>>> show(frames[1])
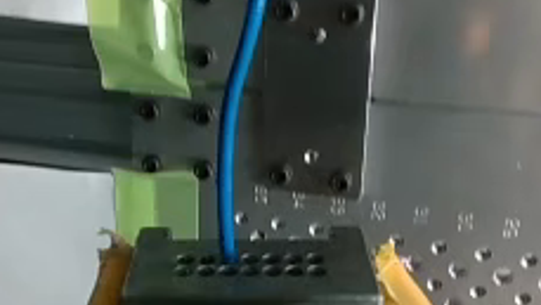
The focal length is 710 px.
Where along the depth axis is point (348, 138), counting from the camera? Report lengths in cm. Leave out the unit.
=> 33.8
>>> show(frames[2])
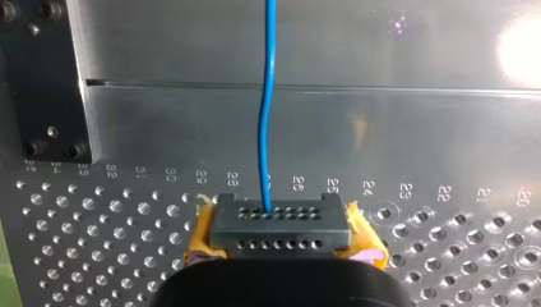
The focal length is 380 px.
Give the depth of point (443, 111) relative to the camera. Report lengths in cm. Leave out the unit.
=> 19.7
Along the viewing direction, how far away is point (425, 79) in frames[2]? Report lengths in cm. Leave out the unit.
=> 19.4
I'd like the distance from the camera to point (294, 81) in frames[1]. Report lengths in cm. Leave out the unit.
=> 33.8
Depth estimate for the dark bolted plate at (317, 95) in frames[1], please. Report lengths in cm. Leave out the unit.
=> 33.6
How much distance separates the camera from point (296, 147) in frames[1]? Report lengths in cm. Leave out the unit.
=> 34.7
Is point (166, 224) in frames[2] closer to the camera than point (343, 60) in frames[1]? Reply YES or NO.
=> YES.
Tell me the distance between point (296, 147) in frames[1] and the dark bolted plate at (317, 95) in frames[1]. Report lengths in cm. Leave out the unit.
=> 2.8
